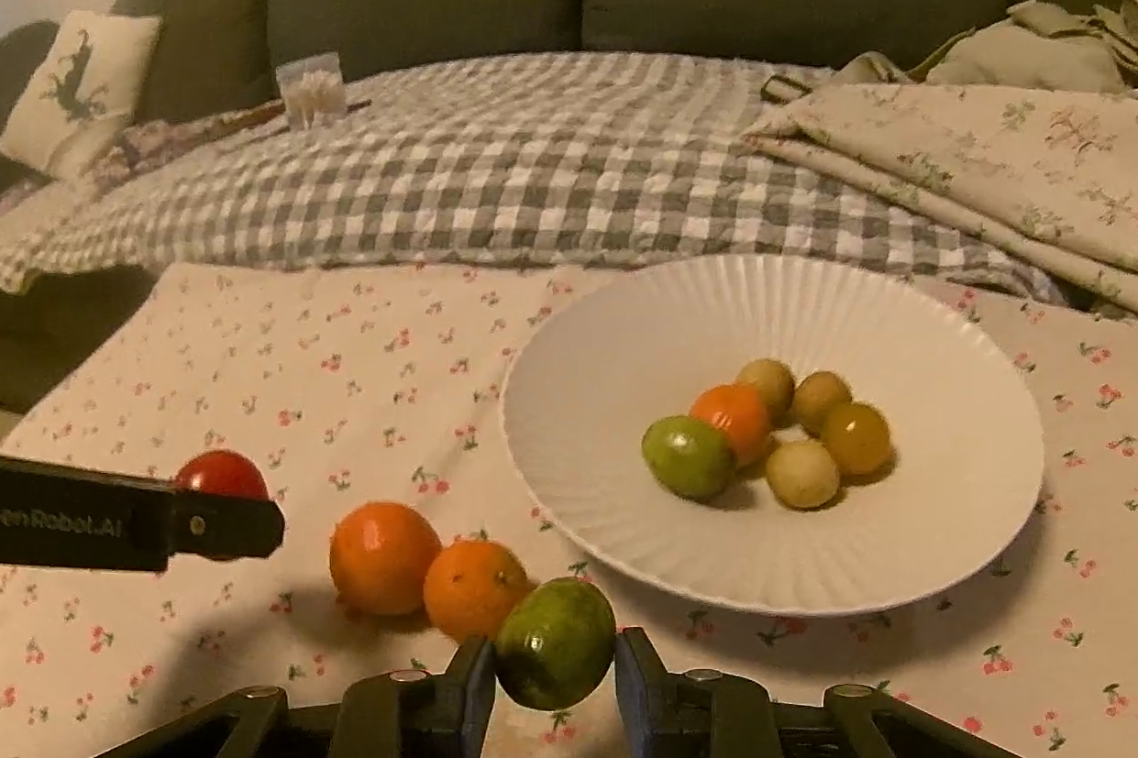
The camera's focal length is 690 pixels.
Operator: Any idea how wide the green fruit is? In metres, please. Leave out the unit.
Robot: 0.03
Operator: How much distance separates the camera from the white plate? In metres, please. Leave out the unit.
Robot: 0.22
